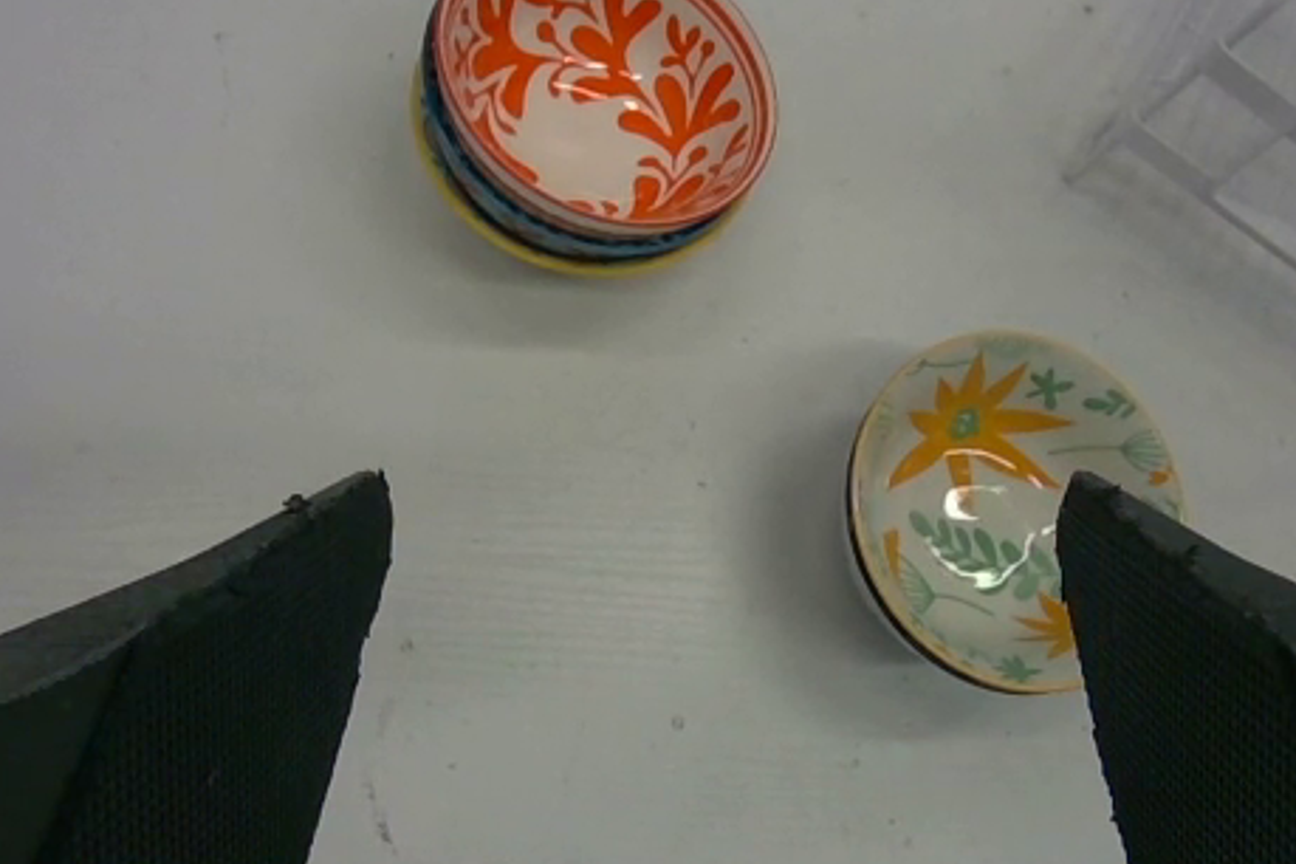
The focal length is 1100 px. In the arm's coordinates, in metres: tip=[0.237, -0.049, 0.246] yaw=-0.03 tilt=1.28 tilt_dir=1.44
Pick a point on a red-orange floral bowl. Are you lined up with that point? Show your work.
Red-orange floral bowl: at (600, 69)
Going straight down, the gripper lands at: (515, 728)
Gap right in the image ≈ 0.005 m
Gap up in the image ≈ 0.227 m
Image right, in the arm's axes = (cos(yaw), sin(yaw)) = (cos(-0.03), sin(-0.03)) = (1.000, -0.030)
Image up, in the arm's axes = (-sin(yaw), cos(yaw)) = (0.030, 1.000)
Move = gap right * image right + gap up * image up = 0.005 * (1.000, -0.030) + 0.227 * (0.030, 1.000) = (0.012, 0.227) m
New position = tip + move = (0.237, -0.049) + (0.012, 0.227) = (0.249, 0.178) m
Length of the move = sqrt(0.012^2 + 0.227^2) = 0.227 m
Lined up (within 0.02 m)? 0.227 >= 0.02, so no
